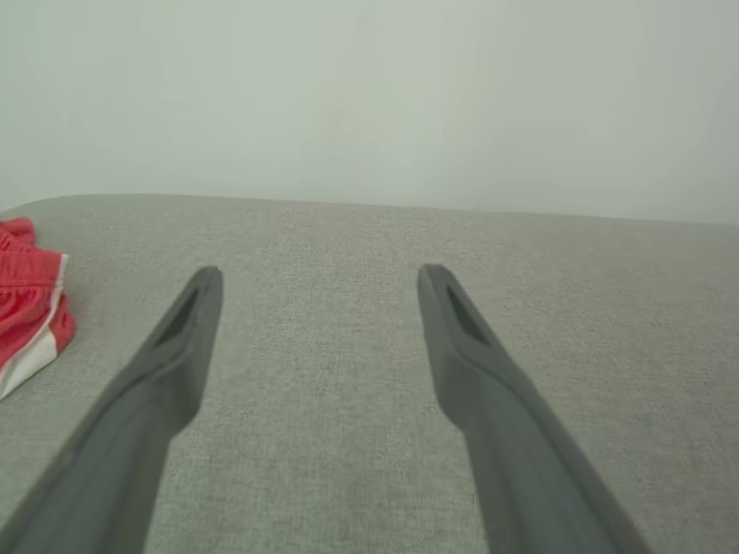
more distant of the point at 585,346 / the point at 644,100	the point at 644,100
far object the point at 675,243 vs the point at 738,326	the point at 675,243
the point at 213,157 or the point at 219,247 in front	the point at 219,247
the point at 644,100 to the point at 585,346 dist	15.4 inches
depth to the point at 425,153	22.3 inches
